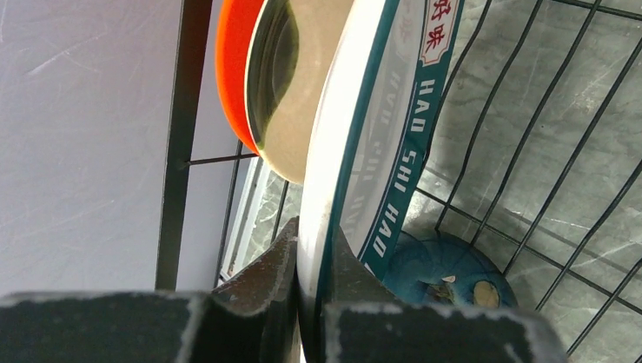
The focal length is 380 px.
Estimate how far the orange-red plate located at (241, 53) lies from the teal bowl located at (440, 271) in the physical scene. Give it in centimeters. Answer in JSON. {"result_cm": 16.1}
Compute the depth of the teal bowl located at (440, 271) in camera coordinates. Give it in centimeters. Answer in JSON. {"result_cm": 21.8}
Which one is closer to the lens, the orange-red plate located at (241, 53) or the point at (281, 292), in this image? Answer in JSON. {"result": "point at (281, 292)"}
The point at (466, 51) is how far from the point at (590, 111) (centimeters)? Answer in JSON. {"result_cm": 8.0}
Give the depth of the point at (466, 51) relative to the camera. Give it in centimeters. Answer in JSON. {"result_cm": 23.7}
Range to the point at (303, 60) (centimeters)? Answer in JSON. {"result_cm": 18.7}
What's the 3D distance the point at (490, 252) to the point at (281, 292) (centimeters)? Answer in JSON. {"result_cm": 21.9}
